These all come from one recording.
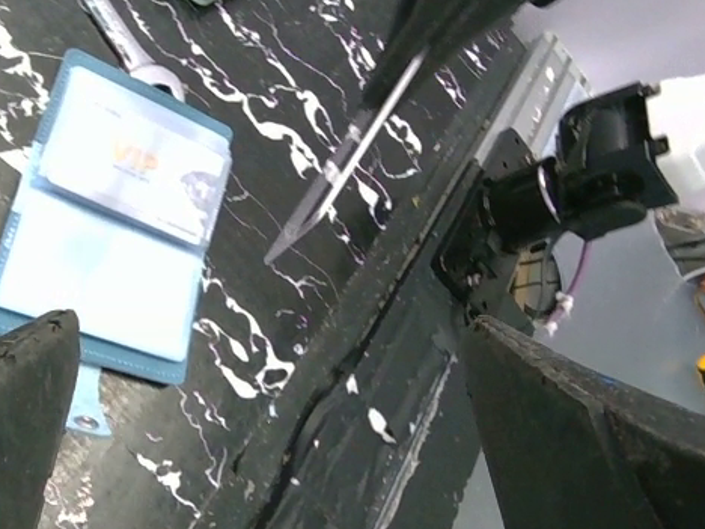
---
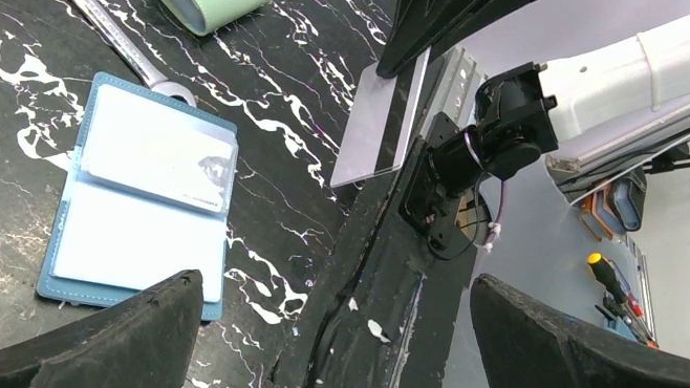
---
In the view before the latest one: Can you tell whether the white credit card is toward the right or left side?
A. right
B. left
B.
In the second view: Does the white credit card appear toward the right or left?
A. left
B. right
A.
